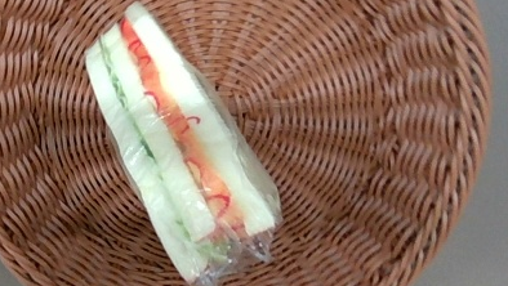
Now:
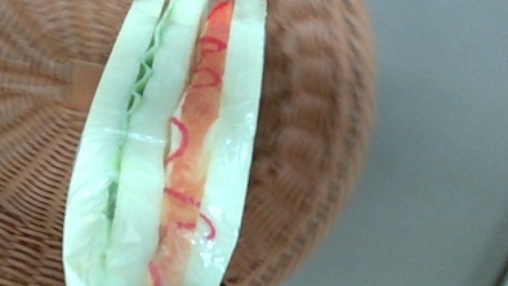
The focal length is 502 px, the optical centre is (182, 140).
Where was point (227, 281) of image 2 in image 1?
[383, 263]
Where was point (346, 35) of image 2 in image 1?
[446, 0]
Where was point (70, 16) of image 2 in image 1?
hidden
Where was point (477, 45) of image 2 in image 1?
out of view
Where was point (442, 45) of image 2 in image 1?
out of view
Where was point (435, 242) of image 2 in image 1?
out of view
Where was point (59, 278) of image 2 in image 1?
out of view
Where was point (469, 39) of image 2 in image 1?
out of view
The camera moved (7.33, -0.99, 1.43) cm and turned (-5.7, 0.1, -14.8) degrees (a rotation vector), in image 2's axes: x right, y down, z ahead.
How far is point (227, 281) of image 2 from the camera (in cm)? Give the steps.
In image 1: (383, 263)
Lens distortion: small
Corrected for the turn = (383, 263) rotated by (5.7, -0.1, 14.8) degrees = (346, 257)
Disparity in x = 346 − 227 = 119 px
Pixels from centre = 346 − 182 = 164 px
Depth = (focal length × move right − pixels from centre × move ahead) / disparity = (502 × 7.33 − 164 × 1.43) / 119 = (3679.66 − 234.52) / 119 = 3445.14 / 119 = 29.0 cm
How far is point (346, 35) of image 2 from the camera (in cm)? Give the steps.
In image 1: (446, 0)
Lens distortion: small
Corrected for the turn = (446, 0) rotated by (5.7, -0.1, 14.8) degrees = (486, 20)
Disparity in x = 486 − 346 = 140 px
Pixels from centre = 486 − 182 = 304 px
Depth = (focal length × move right − pixels from centre × move ahead) / disparity = (502 × 7.33 − 304 × 1.43) / 140 = (3679.66 − 434.72) / 140 = 3244.94 / 140 = 23.2 cm
